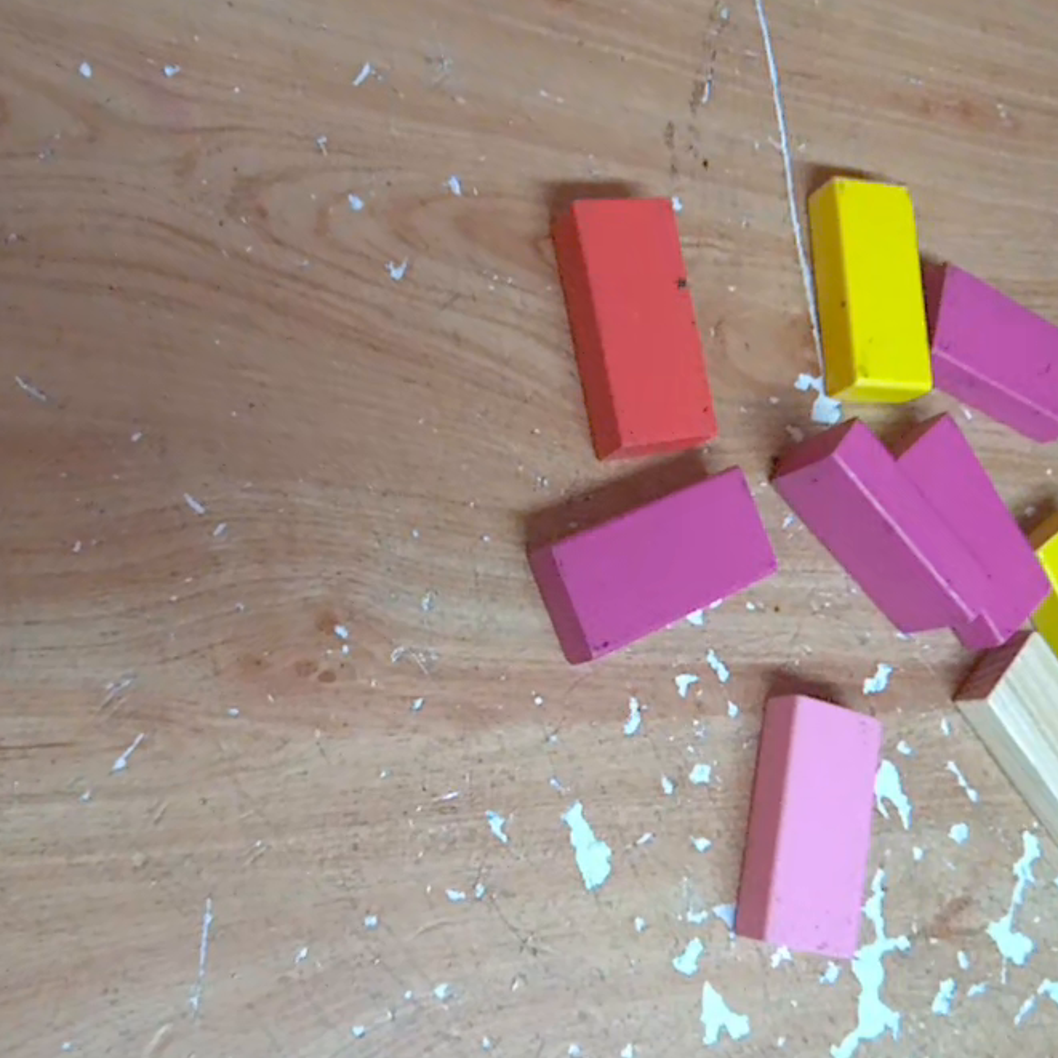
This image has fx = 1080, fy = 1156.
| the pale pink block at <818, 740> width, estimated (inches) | 1.3 |
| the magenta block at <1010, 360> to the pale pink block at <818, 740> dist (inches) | 5.1 |
